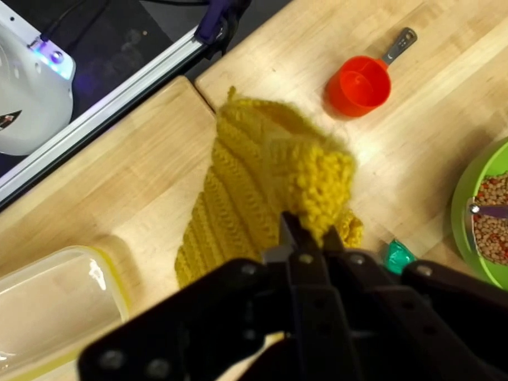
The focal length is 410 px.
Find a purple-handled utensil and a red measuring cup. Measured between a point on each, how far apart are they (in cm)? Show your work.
Purple-handled utensil: pixel (495, 210), depth ≈ 46.8 cm
Red measuring cup: pixel (360, 86), depth ≈ 48.9 cm
Offset across the image ≈ 21.0 cm
Depth offset = 48.9 − 46.8 = 2.1 cm
Straight-line distance = √(offset across the image² + depth offset²) = √(21.0² + 2.1²) = 21.1 cm
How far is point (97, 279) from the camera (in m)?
0.480
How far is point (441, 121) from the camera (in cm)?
49.5
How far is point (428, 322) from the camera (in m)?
0.091
